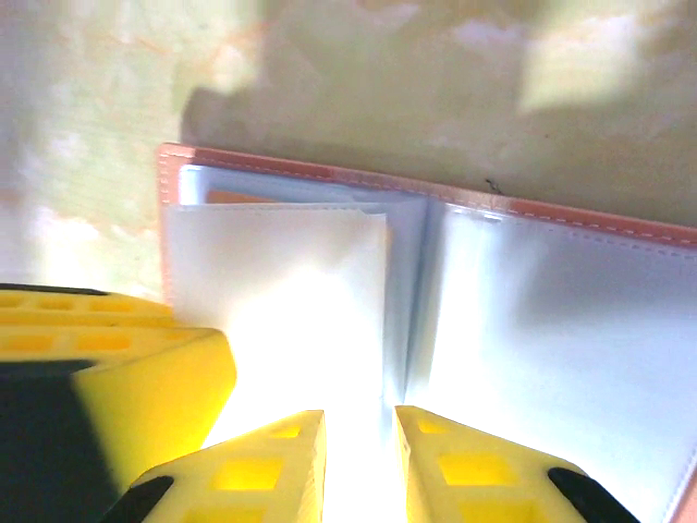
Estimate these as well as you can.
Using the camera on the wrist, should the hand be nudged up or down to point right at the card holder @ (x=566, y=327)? up
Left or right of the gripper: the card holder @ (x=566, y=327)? right
